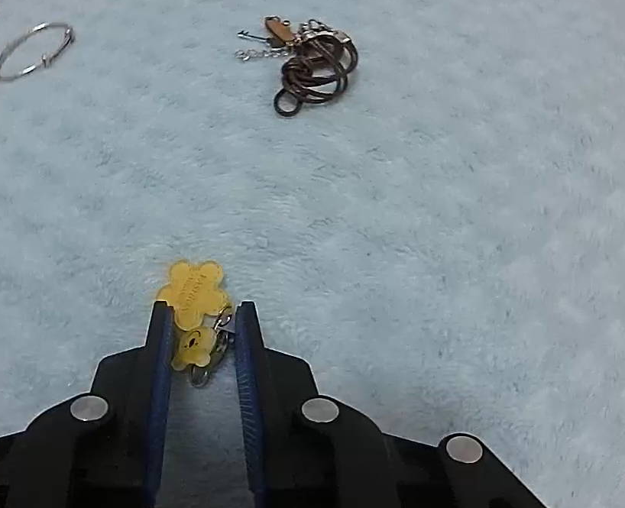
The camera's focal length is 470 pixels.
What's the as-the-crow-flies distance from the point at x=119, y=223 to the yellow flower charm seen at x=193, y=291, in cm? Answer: 3.9 cm
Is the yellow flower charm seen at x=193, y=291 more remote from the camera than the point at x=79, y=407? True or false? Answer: true
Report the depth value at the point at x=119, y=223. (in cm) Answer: 14.1 cm
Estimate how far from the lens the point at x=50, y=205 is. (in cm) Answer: 14.4 cm
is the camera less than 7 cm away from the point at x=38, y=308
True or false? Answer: false
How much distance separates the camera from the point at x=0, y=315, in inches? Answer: 4.7 in
